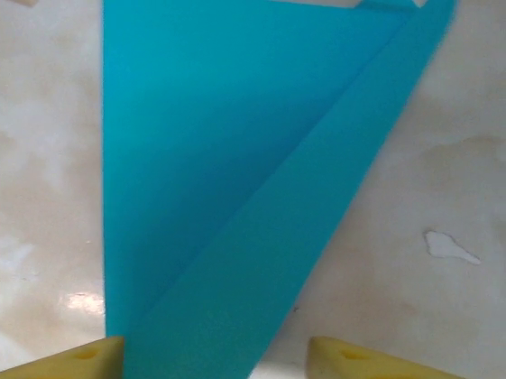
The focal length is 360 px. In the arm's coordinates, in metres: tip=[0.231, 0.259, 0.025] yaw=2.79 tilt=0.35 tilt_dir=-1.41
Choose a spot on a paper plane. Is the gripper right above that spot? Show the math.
Paper plane: at (226, 199)
Spot straight below the gripper: (225, 338)
Offset right in the image ≈ -0.001 m
Offset up in the image ≈ 0.039 m
Image right, in the arm's axes = (cos(yaw), sin(yaw)) = (cos(2.79), sin(2.79)) = (-0.939, 0.344)
Image up, in the arm's axes = (-sin(yaw), cos(yaw)) = (-0.344, -0.939)
Move = offset right × image right + offset up × image up = -0.001 × (-0.939, 0.344) + 0.039 × (-0.344, -0.939) = (-0.012, -0.037) m
New position = tip + move = (0.231, 0.259) + (-0.012, -0.037) = (0.219, 0.222) m
Length of the move = √((-0.012)² + (-0.037)²) = 0.039 m
Lined up (within 0.02 m)? 0.039 ≥ 0.02, so no
